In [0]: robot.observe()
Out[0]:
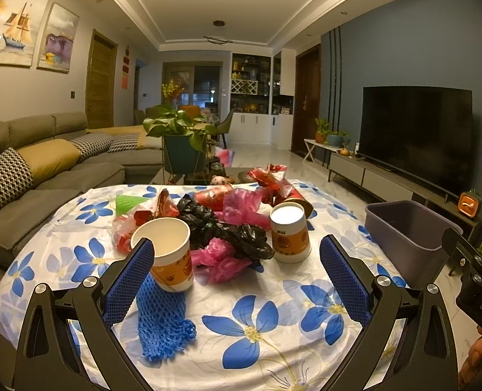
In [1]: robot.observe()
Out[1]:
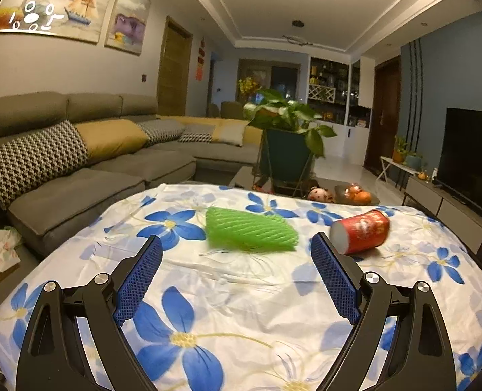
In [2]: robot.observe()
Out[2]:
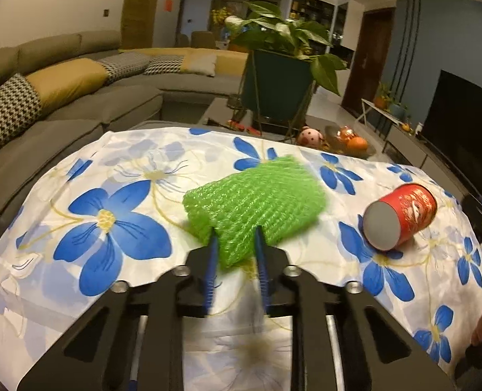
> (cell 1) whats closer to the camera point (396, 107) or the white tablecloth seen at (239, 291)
The white tablecloth seen at (239, 291)
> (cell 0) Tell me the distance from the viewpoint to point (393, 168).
Approximately 5.6 feet
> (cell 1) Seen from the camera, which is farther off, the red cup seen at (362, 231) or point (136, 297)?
The red cup seen at (362, 231)
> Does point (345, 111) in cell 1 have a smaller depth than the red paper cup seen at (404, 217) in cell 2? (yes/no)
No
